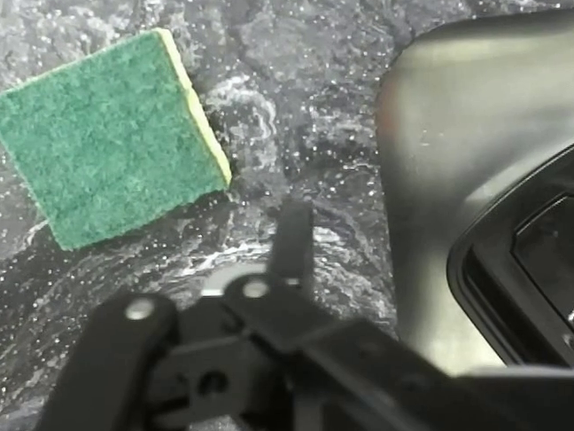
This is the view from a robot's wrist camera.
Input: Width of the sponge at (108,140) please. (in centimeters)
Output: roughly 7.8cm
